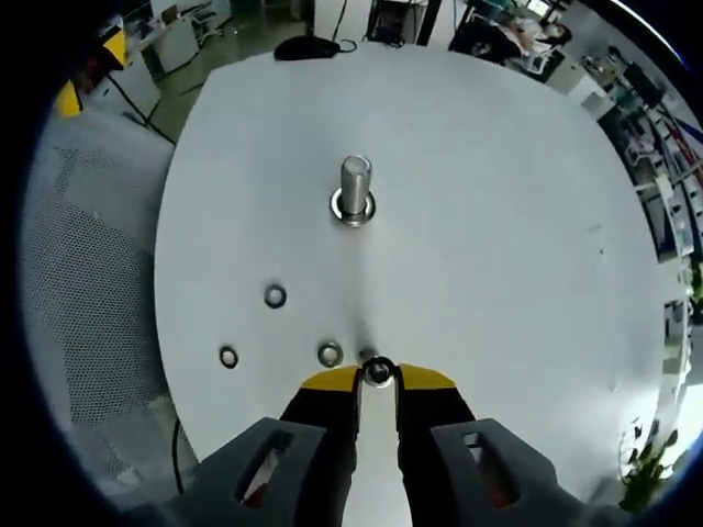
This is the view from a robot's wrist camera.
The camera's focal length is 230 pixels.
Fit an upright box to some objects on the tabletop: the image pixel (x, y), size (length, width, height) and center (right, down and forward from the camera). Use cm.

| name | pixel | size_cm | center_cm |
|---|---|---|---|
| silver metal bolt | [353, 203] | [3.4, 2.4, 6.5] | [0.1, -4.6, 16.0] |

